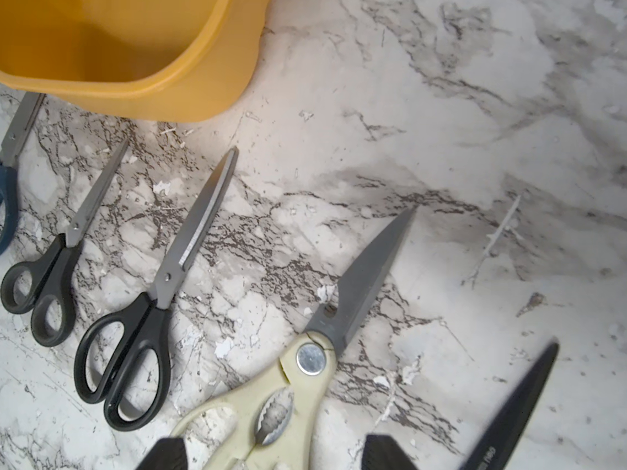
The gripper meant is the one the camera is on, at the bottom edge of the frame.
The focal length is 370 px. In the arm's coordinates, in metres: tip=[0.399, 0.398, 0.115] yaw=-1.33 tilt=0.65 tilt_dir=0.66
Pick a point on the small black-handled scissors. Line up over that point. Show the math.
Small black-handled scissors: pixel (145, 318)
Spot straight below the gripper: (318, 387)
Offset right in the picture ≈ -0.101 m
Offset up in the picture ≈ 0.029 m
Picture right, in the arm's axes = (cos(yaw), sin(yaw)) = (cos(-1.33), sin(-1.33)) = (0.238, -0.971)
Picture up, in the arm's axes = (-sin(yaw), cos(yaw)) = (0.971, 0.238)
Move = offset right × picture right + offset up × picture up = -0.101 × (0.238, -0.971) + 0.029 × (0.971, 0.238) = (0.004, 0.105) m
Target = tip + move = (0.399, 0.398) + (0.004, 0.105) = (0.403, 0.503) m
Distance to move = √(0.004² + 0.105²) = 0.105 m
Lined up already (within 0.02 m)? 0.105 ≥ 0.02, so no
